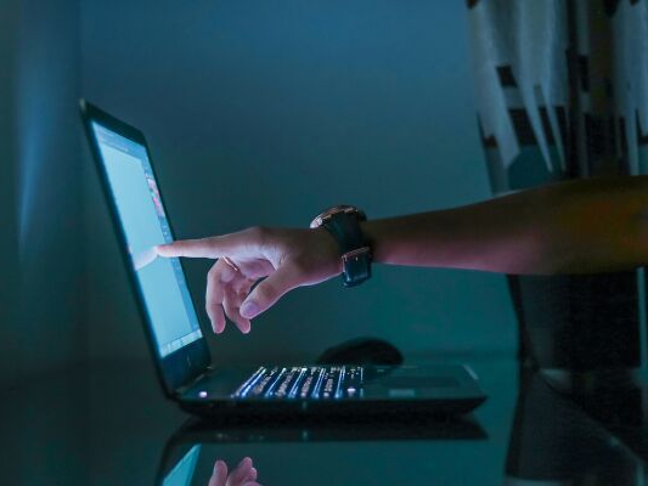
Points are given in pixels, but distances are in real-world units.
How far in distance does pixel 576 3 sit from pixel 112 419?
97 cm

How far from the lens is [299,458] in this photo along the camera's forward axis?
2.37 feet

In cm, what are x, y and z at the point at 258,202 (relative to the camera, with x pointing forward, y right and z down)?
(144, -11, -7)

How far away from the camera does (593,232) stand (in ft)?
3.81

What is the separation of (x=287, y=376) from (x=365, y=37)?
69 cm

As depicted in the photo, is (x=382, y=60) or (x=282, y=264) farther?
(x=382, y=60)

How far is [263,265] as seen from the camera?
1023mm

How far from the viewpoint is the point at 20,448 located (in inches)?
31.5

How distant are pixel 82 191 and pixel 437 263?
0.69 meters

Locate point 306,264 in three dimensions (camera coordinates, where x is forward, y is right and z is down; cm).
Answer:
(89, -2, 2)

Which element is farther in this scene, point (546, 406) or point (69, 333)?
point (69, 333)

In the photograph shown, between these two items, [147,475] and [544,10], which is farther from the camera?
[544,10]

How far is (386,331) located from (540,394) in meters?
0.42

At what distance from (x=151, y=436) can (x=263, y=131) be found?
0.73m

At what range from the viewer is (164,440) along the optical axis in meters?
0.82

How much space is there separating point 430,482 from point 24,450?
398 millimetres

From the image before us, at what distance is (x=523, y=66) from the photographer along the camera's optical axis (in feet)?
4.46

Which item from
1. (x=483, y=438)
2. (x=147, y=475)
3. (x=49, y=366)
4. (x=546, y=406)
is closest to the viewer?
(x=147, y=475)

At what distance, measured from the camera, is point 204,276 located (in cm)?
143

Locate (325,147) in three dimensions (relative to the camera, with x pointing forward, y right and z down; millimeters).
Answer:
(1455, 2, -166)

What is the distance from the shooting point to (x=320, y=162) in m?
1.45

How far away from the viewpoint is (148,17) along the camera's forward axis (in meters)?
1.45

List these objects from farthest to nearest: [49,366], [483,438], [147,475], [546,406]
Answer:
[49,366] → [546,406] → [483,438] → [147,475]
